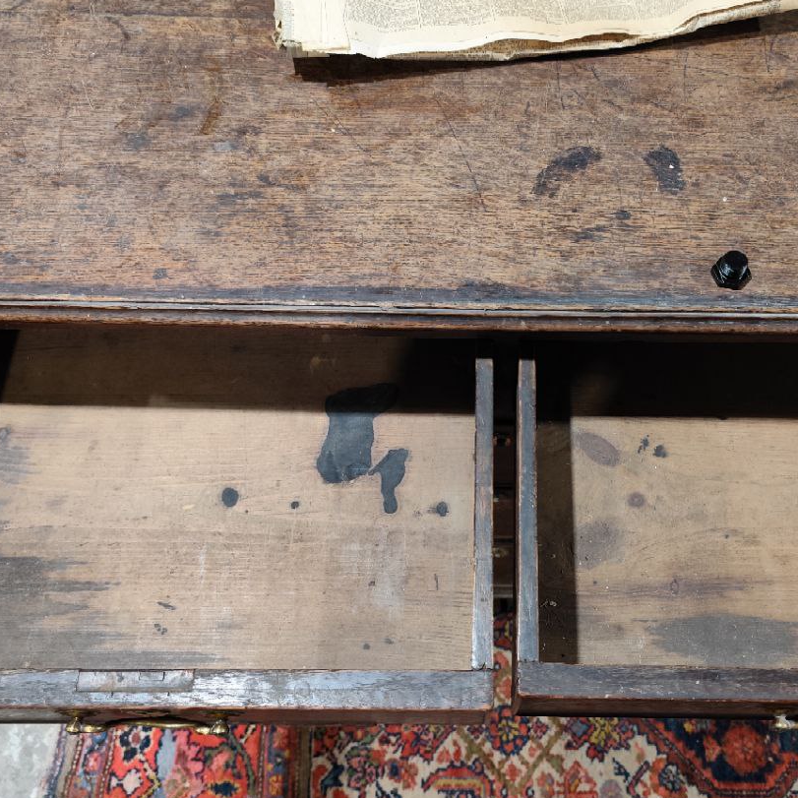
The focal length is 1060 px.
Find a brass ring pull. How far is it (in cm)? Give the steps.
Position in the image: (152, 722)
Edge pixels: (66, 724), (227, 726)
Apparent size = sqrt((227 - 66)^2 + (726 - 724)^2) = 161 px
Physical size: about 11.0 cm
Distance = focal length * physical size / apparent size = 1060 * 11.0 / 161 = 72.4 cm
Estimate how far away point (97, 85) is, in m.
0.755
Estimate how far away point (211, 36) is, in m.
0.781
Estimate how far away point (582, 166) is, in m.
0.737
